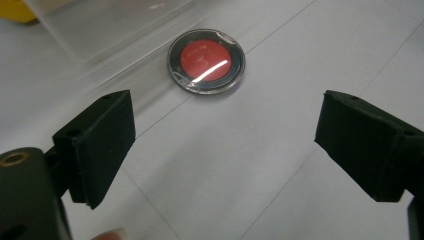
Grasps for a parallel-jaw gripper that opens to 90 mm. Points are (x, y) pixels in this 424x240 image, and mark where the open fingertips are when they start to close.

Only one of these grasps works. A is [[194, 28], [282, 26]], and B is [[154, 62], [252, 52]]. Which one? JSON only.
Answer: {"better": "B", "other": "slips"}

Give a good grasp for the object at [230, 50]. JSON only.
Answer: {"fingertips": [[154, 56], [257, 69]]}

